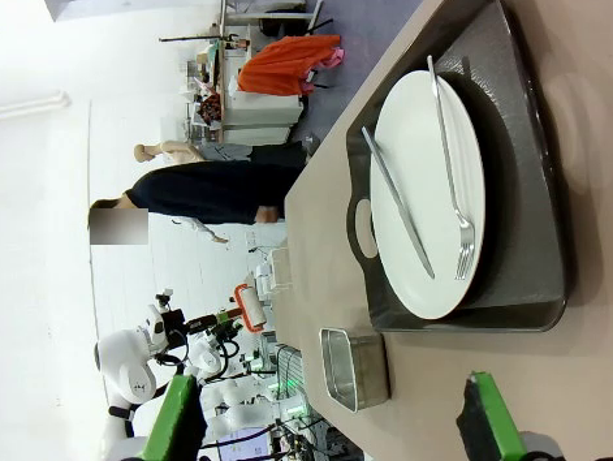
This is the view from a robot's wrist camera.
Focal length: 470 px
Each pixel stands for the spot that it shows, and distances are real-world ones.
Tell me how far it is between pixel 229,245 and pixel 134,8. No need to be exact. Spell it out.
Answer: Two hundred forty-four centimetres.
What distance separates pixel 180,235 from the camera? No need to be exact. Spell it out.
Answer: Four hundred fifty-two centimetres.
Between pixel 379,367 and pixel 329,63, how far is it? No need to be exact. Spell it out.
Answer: Three hundred fourteen centimetres.
